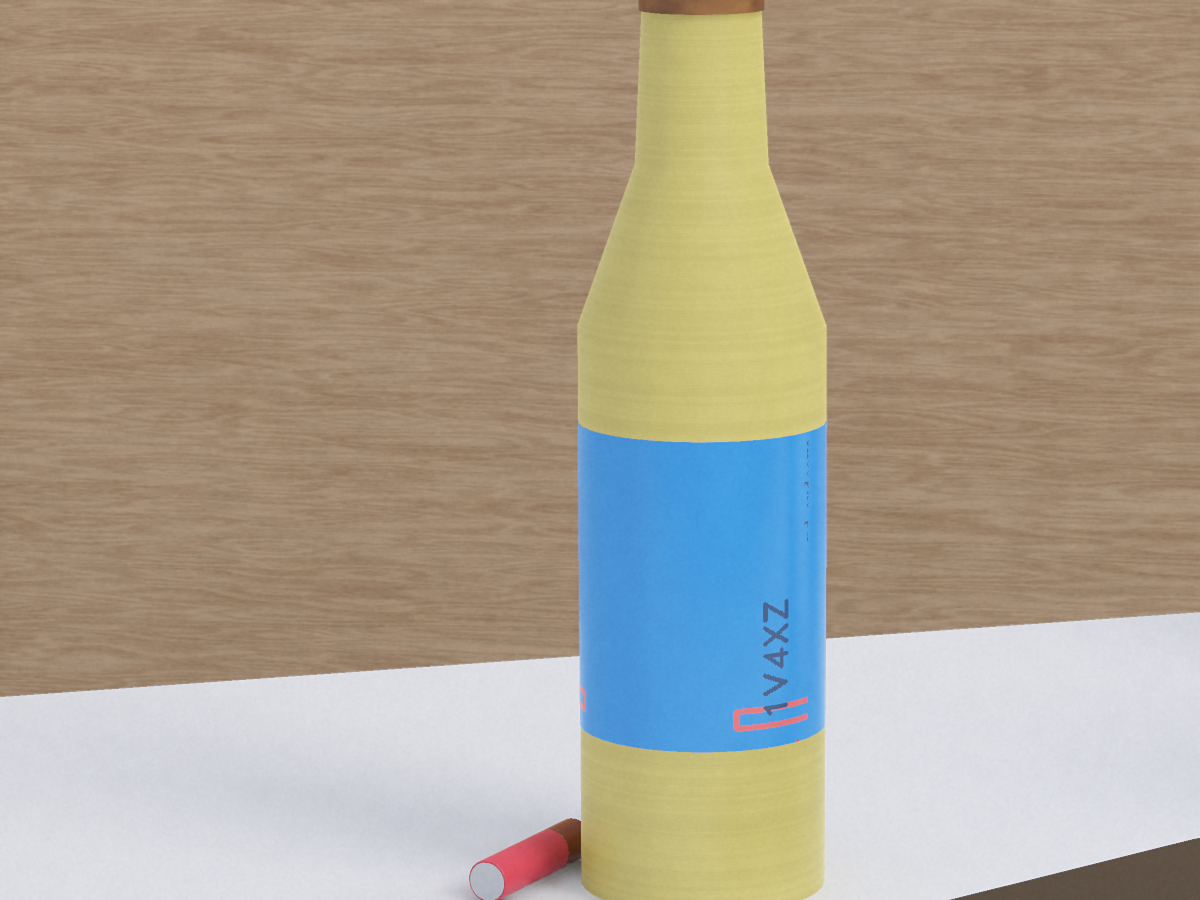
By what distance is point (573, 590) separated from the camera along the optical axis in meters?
4.13

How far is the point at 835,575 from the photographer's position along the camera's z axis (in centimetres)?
407.6

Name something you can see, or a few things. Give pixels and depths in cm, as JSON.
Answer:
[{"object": "bottle", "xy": [702, 496], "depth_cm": 103.9}]

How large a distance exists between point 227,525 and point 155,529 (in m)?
0.07

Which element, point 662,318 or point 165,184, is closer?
point 662,318

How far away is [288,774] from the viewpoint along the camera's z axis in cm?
118.9

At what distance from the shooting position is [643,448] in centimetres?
104.0

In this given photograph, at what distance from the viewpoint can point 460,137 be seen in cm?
406.9

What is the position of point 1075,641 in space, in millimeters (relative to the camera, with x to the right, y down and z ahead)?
(144, 58, 1340)

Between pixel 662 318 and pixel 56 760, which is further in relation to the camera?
pixel 56 760

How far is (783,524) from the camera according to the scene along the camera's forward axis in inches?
41.20

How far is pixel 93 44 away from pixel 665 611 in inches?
123.70

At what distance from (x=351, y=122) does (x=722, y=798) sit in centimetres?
307.0

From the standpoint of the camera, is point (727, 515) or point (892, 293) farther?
point (892, 293)

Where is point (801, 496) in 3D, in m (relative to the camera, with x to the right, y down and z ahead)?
(0.048, 0.011, 1.050)

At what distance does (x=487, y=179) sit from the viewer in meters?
4.07

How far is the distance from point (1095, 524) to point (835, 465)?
24.4cm

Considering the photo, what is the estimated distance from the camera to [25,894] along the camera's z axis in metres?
1.08
